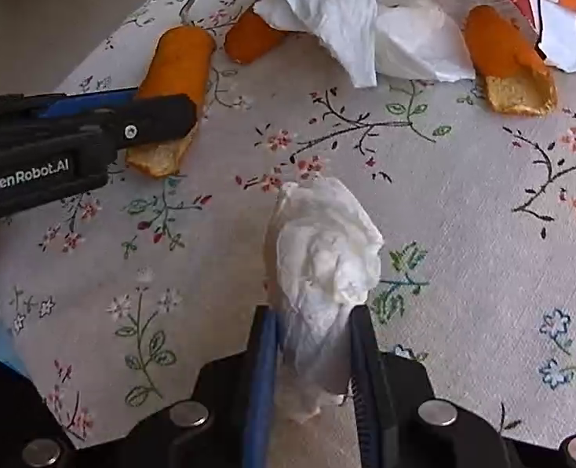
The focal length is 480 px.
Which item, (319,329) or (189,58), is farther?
(189,58)

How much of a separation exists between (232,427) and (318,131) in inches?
5.19

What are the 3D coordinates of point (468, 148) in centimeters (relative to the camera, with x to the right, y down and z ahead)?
(6.3, -3.0, 16.0)

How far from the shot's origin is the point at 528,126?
0.508ft

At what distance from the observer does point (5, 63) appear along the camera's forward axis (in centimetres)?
145.4

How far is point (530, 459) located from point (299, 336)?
0.206 feet

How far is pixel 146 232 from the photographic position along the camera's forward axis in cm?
18.5

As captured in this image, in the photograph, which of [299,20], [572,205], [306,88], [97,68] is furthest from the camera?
[97,68]

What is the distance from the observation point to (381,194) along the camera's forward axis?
162 millimetres

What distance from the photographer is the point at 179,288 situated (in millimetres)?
168

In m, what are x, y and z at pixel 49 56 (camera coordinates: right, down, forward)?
(-0.751, -0.537, 1.304)

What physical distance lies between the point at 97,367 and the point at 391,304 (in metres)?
0.105

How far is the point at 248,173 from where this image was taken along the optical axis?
7.26 inches

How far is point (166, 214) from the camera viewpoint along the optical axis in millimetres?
186

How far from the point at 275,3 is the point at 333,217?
3.74 inches

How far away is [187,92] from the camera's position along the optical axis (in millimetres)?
199

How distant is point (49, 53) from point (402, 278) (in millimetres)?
1531

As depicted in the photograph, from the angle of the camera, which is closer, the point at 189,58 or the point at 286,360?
the point at 286,360

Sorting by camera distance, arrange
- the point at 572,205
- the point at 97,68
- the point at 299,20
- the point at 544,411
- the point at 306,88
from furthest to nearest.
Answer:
the point at 97,68, the point at 306,88, the point at 299,20, the point at 572,205, the point at 544,411

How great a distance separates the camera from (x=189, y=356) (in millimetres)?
153

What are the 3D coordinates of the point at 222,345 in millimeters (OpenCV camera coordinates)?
(-21, 36, 152)

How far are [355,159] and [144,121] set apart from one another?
3.14 inches
